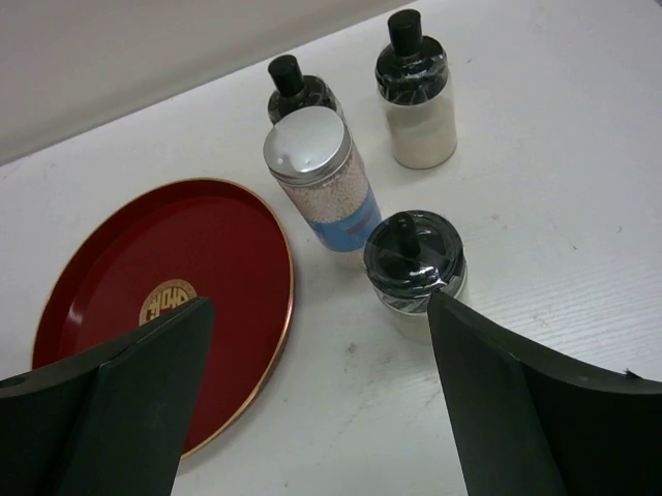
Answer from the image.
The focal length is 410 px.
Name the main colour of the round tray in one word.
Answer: Red
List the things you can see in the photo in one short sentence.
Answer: There is a round tray, three black-topped containers, a clear shaker with a silver lid, and two dark gripper fingers.
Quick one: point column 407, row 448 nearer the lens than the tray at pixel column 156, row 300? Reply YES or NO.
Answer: YES.
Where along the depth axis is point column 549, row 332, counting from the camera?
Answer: Its depth is about 12.0 inches.
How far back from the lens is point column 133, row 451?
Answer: Maybe 3.6 inches.
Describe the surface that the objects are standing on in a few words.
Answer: A scuffed white tabletop
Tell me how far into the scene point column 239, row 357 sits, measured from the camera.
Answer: Approximately 14.5 inches.
